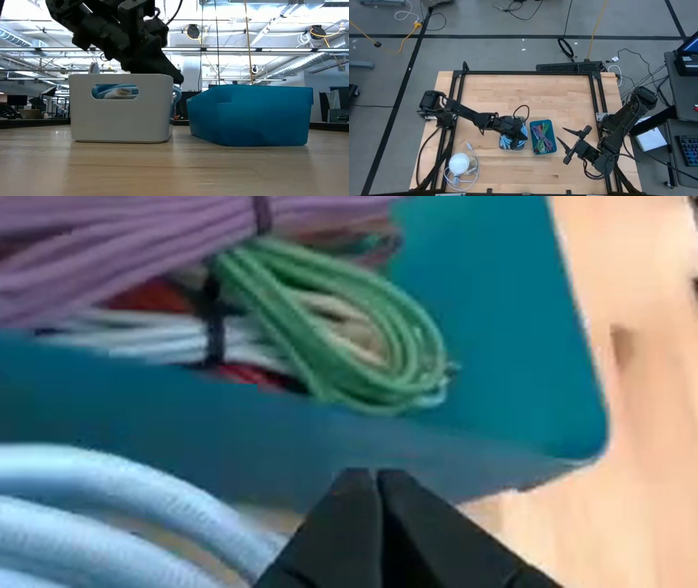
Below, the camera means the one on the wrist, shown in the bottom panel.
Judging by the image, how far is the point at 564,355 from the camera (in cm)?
20.1

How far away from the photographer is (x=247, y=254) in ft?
0.607

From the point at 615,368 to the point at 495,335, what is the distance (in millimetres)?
127

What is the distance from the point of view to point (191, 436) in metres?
0.156

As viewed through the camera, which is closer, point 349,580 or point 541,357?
point 349,580

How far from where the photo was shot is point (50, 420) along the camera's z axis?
0.146 m

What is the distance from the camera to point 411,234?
0.250 metres

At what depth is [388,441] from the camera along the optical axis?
16.3cm

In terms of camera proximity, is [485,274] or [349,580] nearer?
[349,580]

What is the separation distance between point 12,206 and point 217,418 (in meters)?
0.066

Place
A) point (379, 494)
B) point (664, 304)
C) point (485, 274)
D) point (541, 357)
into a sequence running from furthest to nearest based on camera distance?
point (664, 304) → point (485, 274) → point (541, 357) → point (379, 494)

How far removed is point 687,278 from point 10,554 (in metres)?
0.381

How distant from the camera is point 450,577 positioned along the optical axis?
74 mm

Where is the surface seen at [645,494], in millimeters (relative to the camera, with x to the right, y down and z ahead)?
(113, 39, 296)

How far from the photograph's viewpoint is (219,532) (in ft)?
0.417

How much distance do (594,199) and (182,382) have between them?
31.6 cm

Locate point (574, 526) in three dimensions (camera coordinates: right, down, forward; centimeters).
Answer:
(7.7, 4.6, 26.6)

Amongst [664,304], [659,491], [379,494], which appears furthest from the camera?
[664,304]

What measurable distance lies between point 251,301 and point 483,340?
7.4 cm

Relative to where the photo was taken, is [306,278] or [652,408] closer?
[306,278]

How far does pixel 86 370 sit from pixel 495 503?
0.160 meters

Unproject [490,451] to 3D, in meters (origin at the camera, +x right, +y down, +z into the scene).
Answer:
(0.031, 0.013, 0.171)

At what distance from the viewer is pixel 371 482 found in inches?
4.05
